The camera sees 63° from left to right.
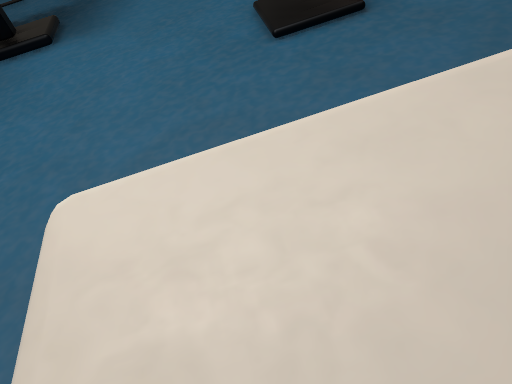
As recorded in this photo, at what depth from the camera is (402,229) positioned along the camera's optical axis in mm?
220

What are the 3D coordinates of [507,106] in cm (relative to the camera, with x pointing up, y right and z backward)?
(5.5, 16.2, -26.9)

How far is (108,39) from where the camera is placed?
2694 mm

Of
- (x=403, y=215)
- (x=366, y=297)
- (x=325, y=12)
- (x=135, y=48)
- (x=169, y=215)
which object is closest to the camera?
(x=366, y=297)

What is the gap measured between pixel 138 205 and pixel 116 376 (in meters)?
0.117

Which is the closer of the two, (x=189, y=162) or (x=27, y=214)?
(x=189, y=162)

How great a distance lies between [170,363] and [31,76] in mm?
2813

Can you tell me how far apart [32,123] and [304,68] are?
4.499 ft

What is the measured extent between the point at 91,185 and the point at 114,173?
0.314ft

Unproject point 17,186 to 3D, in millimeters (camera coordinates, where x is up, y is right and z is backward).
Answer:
(23, -979, -1711)

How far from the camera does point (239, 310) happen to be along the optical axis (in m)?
0.209

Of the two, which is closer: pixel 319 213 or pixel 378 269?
pixel 378 269

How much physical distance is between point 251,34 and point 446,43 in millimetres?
987

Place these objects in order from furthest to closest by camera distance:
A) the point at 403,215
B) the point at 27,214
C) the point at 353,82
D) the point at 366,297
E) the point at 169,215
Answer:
the point at 353,82 → the point at 27,214 → the point at 169,215 → the point at 403,215 → the point at 366,297

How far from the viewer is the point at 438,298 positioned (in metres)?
0.189

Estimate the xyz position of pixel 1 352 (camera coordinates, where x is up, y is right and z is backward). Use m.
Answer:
(-0.439, -0.696, -1.141)

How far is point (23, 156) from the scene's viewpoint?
187.5 centimetres

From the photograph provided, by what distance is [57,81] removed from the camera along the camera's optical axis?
7.864 ft

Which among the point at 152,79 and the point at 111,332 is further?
the point at 152,79

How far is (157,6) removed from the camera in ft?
9.639

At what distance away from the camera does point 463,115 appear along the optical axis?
273 millimetres

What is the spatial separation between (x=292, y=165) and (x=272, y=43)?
196.5 centimetres

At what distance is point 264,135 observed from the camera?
0.310 meters
